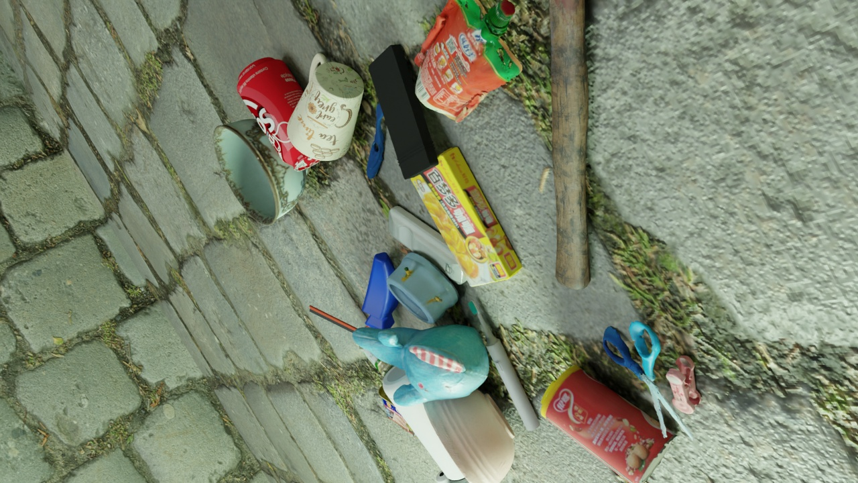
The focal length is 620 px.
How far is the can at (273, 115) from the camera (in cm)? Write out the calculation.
Opposite edges: (251, 62), (317, 163)
Real size across the line of sight ~ 16.1 cm
Apparent size = sqrt((317 - 251)**2 + (163 - 62)**2) = 121 px
Distance = focal length * real size / apparent size = 620 * 16.1 / 121 = 82.5 cm
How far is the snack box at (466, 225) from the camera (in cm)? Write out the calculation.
Opposite edges: (438, 155), (507, 279)
Real size across the line of sight ~ 15.8 cm
Apparent size = sqrt((507 - 438)**2 + (279 - 155)**2) = 142 px
Distance = focal length * real size / apparent size = 620 * 15.8 / 142 = 69.0 cm
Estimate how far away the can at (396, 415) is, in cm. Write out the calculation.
Opposite edges: (380, 387), (413, 434)
Real size across the line of sight ~ 9.7 cm
Apparent size = sqrt((413 - 380)**2 + (434 - 387)**2) = 57 px
Distance = focal length * real size / apparent size = 620 * 9.7 / 57 = 105.5 cm
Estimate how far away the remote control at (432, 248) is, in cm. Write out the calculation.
Opposite edges: (388, 220), (466, 277)
Real size across the line of sight ~ 12.0 cm
Apparent size = sqrt((466 - 388)**2 + (277 - 220)**2) = 97 px
Distance = focal length * real size / apparent size = 620 * 12.0 / 97 = 76.7 cm
